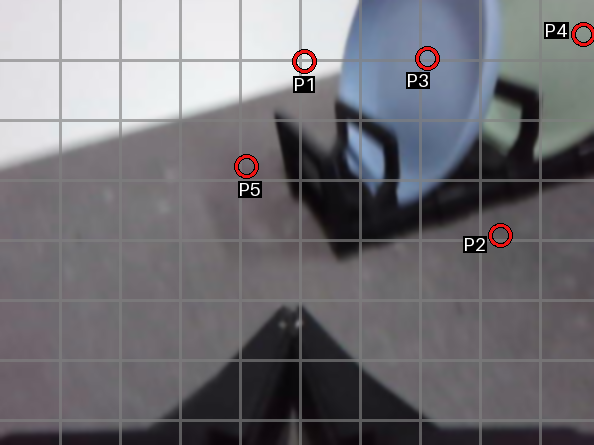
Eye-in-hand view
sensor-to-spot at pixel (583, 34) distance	40.7 centimetres
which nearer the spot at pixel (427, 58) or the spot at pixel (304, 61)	the spot at pixel (427, 58)
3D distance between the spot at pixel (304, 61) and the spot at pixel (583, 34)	42.2 centimetres
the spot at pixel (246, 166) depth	54.3 centimetres
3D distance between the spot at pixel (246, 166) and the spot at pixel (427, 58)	21.4 centimetres
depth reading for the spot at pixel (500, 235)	36.9 centimetres
